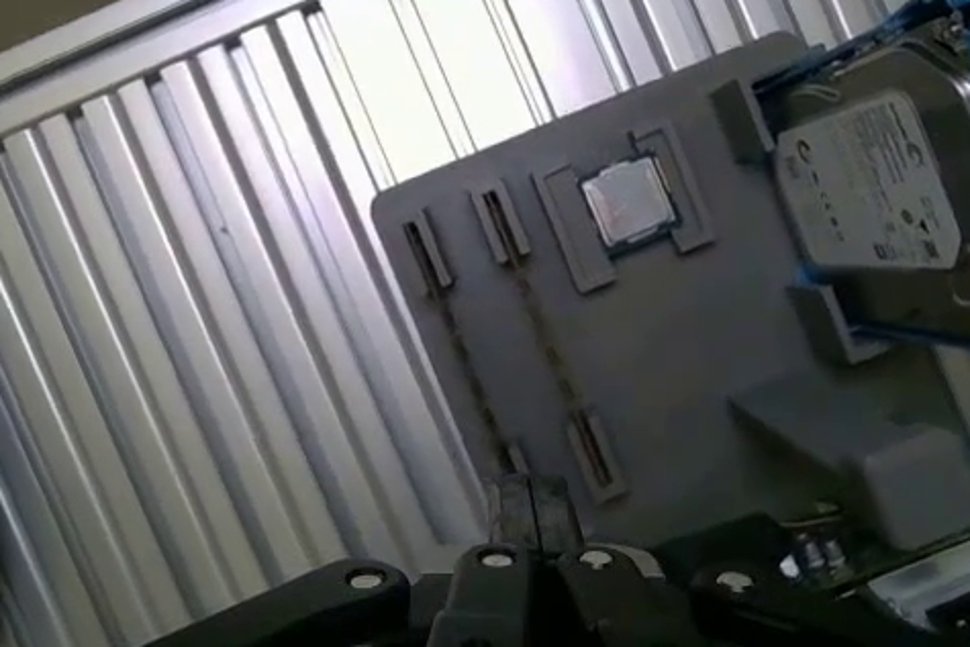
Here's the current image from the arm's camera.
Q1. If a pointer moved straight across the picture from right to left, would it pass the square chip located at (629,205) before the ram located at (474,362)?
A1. yes

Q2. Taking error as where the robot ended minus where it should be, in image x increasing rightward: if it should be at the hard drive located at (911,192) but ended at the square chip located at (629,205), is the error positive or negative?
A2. negative

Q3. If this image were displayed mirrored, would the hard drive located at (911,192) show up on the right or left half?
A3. left

